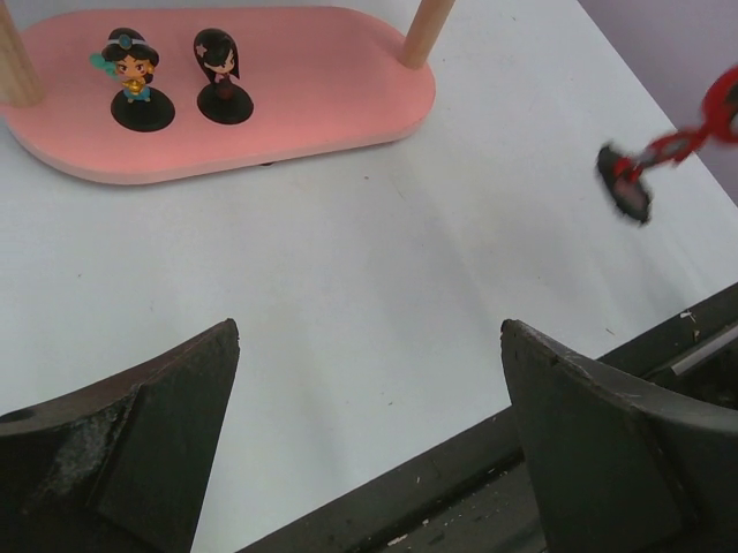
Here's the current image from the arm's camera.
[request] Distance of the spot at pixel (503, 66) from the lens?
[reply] The spot at pixel (503, 66) sits about 59.4 centimetres away.
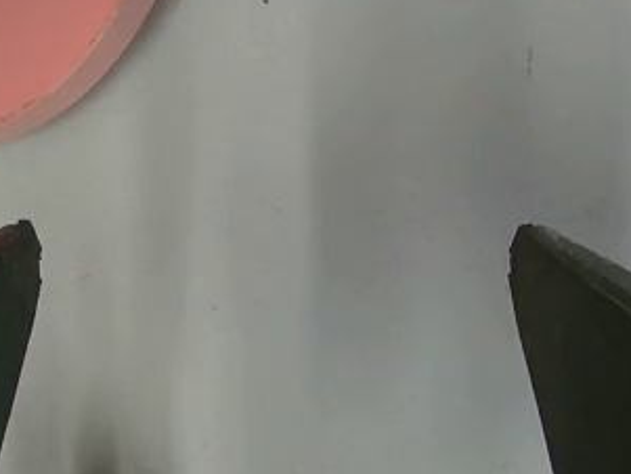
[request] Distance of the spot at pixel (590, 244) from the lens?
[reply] The spot at pixel (590, 244) sits about 23.2 centimetres away.
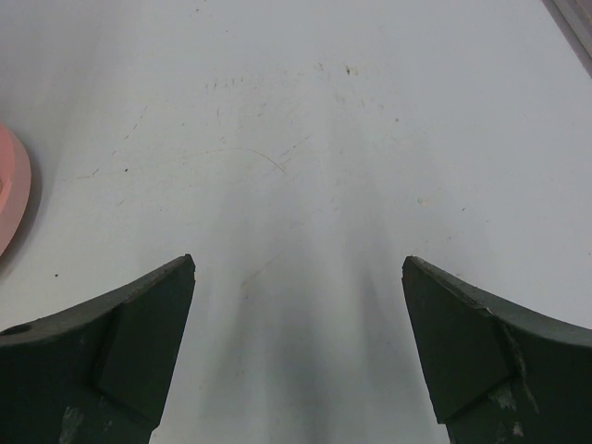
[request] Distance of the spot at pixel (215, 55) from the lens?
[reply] The spot at pixel (215, 55) sits about 30.8 centimetres away.
